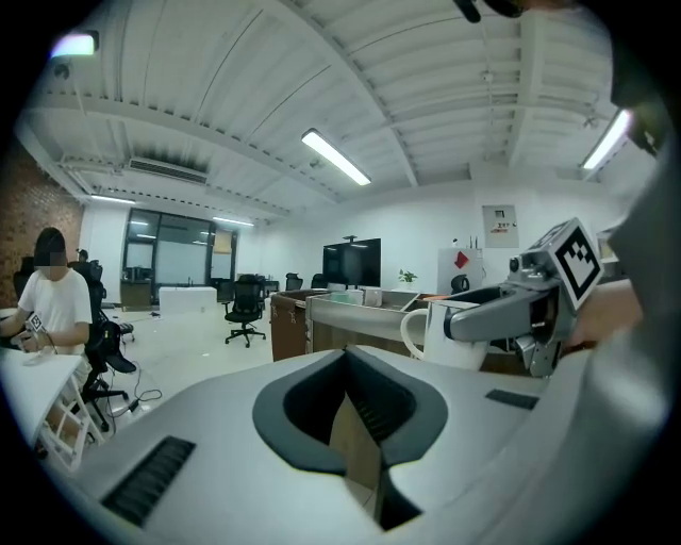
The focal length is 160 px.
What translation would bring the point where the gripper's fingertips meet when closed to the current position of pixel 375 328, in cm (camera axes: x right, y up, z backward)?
(8.3, -10.7, -31.4)

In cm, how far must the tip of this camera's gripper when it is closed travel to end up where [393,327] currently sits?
32.7

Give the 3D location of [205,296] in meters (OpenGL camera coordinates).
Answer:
(-3.495, -0.670, -3.363)

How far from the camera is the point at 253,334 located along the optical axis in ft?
8.269

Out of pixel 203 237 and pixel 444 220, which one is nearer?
pixel 444 220

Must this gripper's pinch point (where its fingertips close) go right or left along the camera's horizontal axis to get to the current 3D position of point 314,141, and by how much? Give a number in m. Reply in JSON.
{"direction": "left", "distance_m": 0.290}

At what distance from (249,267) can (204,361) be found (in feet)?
11.637

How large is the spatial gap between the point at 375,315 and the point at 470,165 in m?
2.811

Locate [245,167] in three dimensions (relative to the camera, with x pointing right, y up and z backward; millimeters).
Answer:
(-1684, 1790, -2257)

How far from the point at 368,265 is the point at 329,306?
1.871 m

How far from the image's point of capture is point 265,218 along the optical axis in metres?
4.672

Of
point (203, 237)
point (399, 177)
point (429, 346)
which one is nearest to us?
point (429, 346)

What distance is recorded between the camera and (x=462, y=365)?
0.115 m

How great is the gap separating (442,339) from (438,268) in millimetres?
1939

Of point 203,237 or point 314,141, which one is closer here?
point 314,141

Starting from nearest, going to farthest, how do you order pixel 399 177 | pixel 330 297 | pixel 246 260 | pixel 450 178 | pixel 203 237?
pixel 330 297, pixel 450 178, pixel 399 177, pixel 203 237, pixel 246 260

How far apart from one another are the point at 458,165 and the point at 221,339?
15.440 ft

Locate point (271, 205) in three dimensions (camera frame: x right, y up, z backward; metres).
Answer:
(-1.885, 1.733, -3.933)

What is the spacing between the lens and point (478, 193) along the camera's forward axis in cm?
171.1

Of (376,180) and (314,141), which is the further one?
(376,180)

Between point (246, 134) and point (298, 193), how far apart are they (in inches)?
70.10

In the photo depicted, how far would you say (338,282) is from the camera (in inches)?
108.21

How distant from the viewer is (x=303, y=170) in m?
2.520

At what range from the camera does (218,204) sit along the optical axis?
3.515m

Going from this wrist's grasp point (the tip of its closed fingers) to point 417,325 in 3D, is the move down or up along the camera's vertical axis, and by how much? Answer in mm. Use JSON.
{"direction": "down", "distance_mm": 82}

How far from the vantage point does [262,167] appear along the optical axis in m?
2.323

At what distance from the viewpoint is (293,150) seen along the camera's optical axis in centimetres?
198.0
